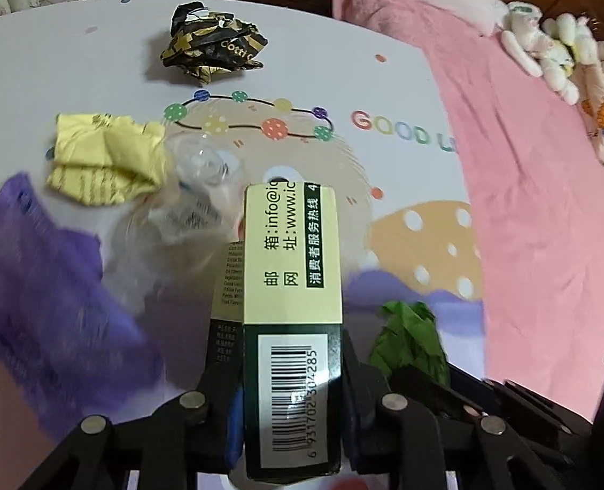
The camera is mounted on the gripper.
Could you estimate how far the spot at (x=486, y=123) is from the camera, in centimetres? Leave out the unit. 55.1
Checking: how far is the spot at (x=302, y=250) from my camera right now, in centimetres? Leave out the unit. 9.8
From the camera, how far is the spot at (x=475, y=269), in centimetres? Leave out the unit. 26.0
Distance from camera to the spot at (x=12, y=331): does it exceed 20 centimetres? No.
